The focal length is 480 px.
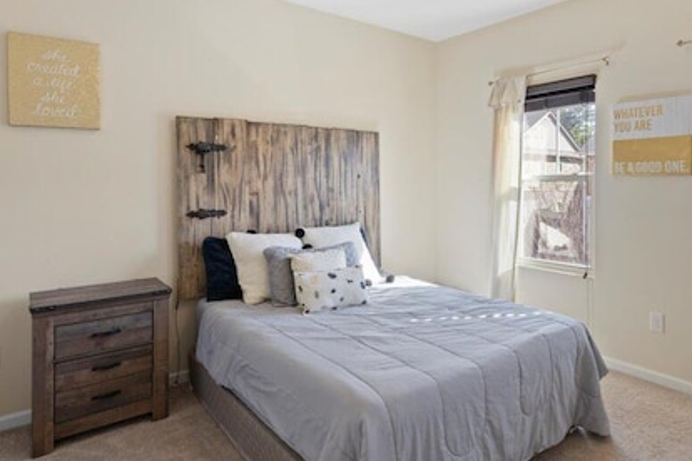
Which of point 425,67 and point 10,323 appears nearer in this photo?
point 10,323

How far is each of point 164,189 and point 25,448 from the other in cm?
144

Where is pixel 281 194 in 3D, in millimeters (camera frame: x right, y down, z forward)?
(-432, -265, 3527)

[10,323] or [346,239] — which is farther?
[346,239]

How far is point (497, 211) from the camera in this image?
12.3 ft

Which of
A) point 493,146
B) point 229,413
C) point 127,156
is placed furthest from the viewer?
point 493,146

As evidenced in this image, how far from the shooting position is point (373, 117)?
13.1 ft

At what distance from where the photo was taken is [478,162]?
3.96 m

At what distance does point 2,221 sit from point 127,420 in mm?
1206

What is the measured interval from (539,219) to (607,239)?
2.07ft

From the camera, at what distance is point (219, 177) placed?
329cm

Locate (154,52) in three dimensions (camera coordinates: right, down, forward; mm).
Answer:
(-1140, -1094, 3087)

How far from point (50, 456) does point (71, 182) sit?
1364 mm

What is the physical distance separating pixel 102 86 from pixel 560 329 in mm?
2826

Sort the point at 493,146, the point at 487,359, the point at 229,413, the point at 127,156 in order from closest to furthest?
1. the point at 487,359
2. the point at 229,413
3. the point at 127,156
4. the point at 493,146

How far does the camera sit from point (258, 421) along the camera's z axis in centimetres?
228

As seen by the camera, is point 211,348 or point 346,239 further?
point 346,239

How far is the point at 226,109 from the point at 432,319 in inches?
77.2

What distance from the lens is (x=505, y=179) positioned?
12.0 ft

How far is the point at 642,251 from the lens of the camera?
9.33ft

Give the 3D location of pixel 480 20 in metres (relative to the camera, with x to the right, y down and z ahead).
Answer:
(1.08, -1.69, 3.66)

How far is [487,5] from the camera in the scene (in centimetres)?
333

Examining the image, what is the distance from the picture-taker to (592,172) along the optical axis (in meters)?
3.11
